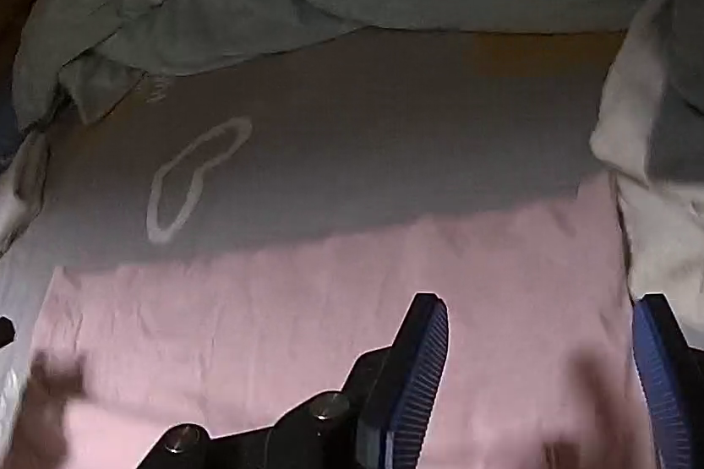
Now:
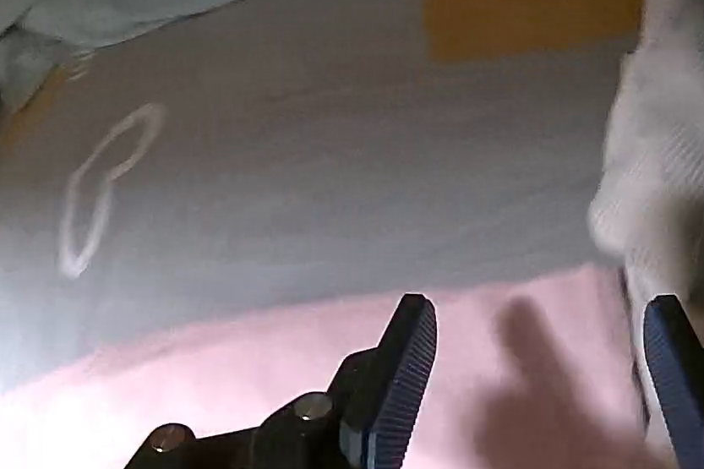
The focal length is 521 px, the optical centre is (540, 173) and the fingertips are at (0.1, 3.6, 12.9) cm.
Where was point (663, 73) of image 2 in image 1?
[634, 64]
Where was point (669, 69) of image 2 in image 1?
[638, 62]
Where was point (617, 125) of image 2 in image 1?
[607, 94]
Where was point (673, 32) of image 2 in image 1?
[641, 43]
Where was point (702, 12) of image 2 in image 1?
[657, 30]
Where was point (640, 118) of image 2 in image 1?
[621, 89]
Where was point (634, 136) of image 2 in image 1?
[618, 98]
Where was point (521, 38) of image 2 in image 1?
[547, 67]
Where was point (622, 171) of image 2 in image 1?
[610, 116]
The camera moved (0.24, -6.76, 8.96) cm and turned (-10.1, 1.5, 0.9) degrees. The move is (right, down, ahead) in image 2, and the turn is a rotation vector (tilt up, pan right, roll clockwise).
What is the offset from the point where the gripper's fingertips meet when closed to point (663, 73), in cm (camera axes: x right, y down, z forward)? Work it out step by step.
In image 1: (634, 64)
Lens distortion: small
With the camera's turn undone = (634, 64) rotated by (10.1, -1.5, -0.9) degrees = (622, -37)
Parallax in y = -37 - 73 = -110 px
Pixels from centre = -37 - 173 = -210 px
Depth = (focal length · move down - pixels from centre · move ahead) / parallax = (521 · (-6.76) - (-210) · 8.96) / (-110) = (-3521.96 - (-1881.6)) / (-110) = -1640.36 / (-110) = 14.9 cm
Right of the camera ≈ 3.7 cm
Down from the camera ≈ -3.0 cm
Offset = (right, down, depth) - fingertips = (3.7, -3.0, 14.9) - (0.1, 3.6, 12.9) = (3.6, -6.6, 2.0) cm
Between the fingers? no
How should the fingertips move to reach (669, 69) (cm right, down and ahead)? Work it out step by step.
In image 1: (638, 62)
Lens distortion: small
With the camera's turn undone = (638, 62) rotated by (10.1, -1.5, -0.9) degrees = (626, -40)
Parallax in y = -40 - 69 = -109 px
Pixels from centre = -40 - 173 = -213 px
Depth = (focal length · move down - pixels from centre · move ahead) / parallax = (521 · (-6.76) - (-213) · 8.96) / (-109) = (-3521.96 - (-1908.48)) / (-109) = -1613.48 / (-109) = 14.8 cm
Right of the camera ≈ 3.8 cm
Down from the camera ≈ -3.1 cm
Offset = (right, down, depth) - fingertips = (3.8, -3.1, 14.8) - (0.1, 3.6, 12.9) = (3.7, -6.7, 1.9) cm
Between the fingers? no
